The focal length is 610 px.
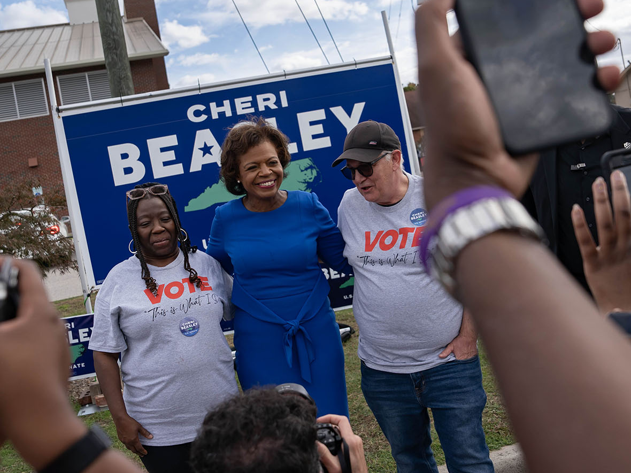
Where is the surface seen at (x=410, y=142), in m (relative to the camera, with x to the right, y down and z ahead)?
(0.82, -0.82, 5.33)

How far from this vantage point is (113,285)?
3.20 meters

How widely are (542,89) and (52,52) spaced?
89.8 ft

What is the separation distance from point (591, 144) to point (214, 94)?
3.04 m

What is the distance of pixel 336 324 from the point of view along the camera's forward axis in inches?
135

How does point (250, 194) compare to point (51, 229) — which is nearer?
point (250, 194)

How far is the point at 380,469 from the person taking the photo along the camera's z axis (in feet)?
13.6

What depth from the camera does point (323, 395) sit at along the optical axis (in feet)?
10.8

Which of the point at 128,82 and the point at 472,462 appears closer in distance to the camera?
the point at 472,462

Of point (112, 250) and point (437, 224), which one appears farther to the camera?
point (112, 250)

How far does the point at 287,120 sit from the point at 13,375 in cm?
461

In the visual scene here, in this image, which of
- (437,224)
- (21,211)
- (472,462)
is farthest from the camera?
(21,211)

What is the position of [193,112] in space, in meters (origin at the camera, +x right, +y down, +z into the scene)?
(-1.02, -1.03, 5.04)

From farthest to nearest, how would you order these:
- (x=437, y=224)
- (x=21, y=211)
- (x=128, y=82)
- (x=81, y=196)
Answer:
1. (x=21, y=211)
2. (x=128, y=82)
3. (x=81, y=196)
4. (x=437, y=224)

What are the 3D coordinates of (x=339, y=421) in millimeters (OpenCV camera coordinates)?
(87, 676, 2277)

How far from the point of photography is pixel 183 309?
316 cm

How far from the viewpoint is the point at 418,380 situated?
3233mm

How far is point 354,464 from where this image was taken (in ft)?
6.88

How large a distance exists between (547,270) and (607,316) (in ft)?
1.78

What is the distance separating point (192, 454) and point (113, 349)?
147 centimetres

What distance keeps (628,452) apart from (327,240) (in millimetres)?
2979

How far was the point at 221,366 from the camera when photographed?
10.4 ft

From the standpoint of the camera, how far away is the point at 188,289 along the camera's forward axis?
3237 millimetres
